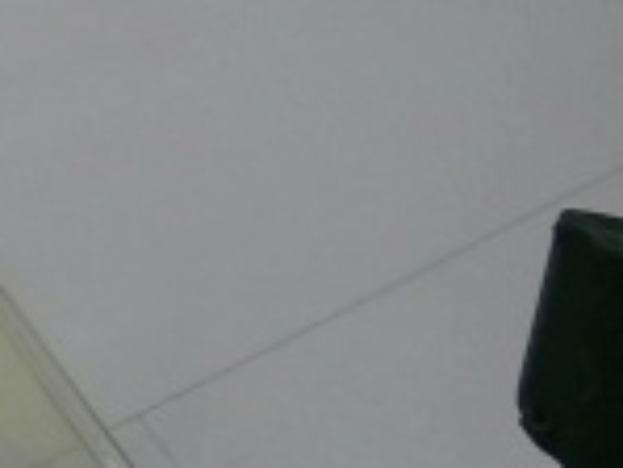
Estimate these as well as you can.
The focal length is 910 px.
In the real scene, point (508, 357) and point (156, 240) are separated by 9 centimetres, point to point.
The z-distance from the camera to point (482, 386) is 24 centimetres.
Checking point (156, 240) against point (332, 127), the farther from the camera turns out to be point (332, 127).
The range from the camera to point (110, 298) is 22 centimetres.
The range from the camera to point (508, 357) is 25 centimetres.
Along the camera's viewing axis, point (190, 31) is 31 centimetres out.
The z-distance from the camera to point (269, 386) is 21 centimetres.
The distance of point (332, 127) from point (190, 31) is about 6 centimetres.
